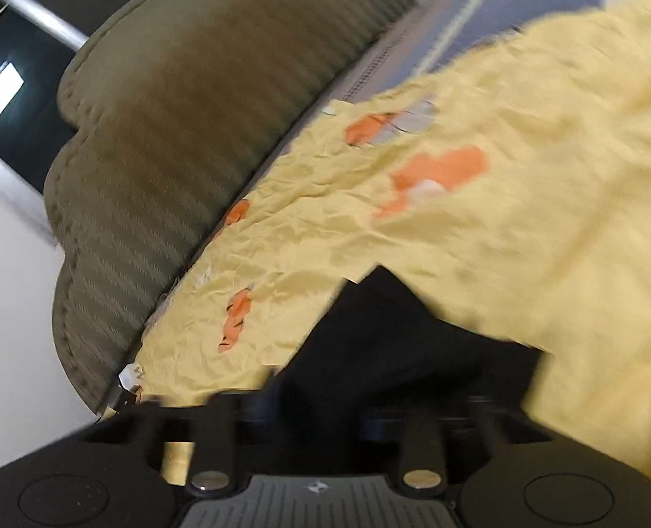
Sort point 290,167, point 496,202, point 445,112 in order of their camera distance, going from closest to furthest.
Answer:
point 496,202 → point 445,112 → point 290,167

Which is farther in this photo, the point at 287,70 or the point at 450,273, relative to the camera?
the point at 287,70

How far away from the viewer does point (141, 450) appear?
60 mm

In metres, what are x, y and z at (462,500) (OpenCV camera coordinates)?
(0.023, 0.039, 0.048)

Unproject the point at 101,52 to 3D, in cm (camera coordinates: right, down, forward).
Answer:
(-75.4, -74.5, 89.6)

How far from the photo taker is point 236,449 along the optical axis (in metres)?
0.065

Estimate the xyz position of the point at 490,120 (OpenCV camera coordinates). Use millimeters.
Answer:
(119, -106, 227)

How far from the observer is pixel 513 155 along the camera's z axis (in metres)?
0.196

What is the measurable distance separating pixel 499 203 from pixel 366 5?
175.9 centimetres

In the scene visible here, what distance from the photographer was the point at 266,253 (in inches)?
15.36

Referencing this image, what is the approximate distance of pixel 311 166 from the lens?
0.541m

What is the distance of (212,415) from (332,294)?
0.533ft

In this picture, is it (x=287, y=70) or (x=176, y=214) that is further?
(x=287, y=70)

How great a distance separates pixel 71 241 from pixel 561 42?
3.766 feet

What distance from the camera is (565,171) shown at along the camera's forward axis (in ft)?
0.405

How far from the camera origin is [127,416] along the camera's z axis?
74 millimetres

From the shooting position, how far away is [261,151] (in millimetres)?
1201

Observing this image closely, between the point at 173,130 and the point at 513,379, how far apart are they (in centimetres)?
118.3

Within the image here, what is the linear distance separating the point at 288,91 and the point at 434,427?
1.385 m

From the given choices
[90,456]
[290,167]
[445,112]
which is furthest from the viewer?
[290,167]

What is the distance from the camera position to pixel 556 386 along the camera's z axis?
9.5 cm

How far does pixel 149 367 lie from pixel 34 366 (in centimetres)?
72.7

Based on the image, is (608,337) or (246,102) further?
(246,102)
